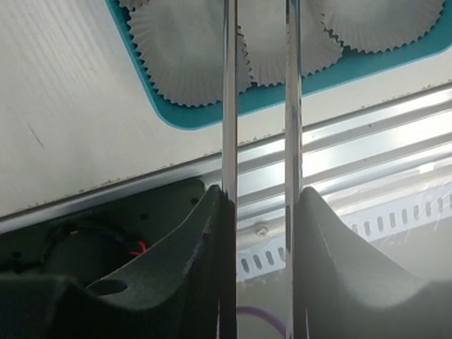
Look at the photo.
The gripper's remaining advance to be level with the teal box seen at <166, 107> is 10.9 cm.
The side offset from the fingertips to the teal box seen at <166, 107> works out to 5.8 cm left.
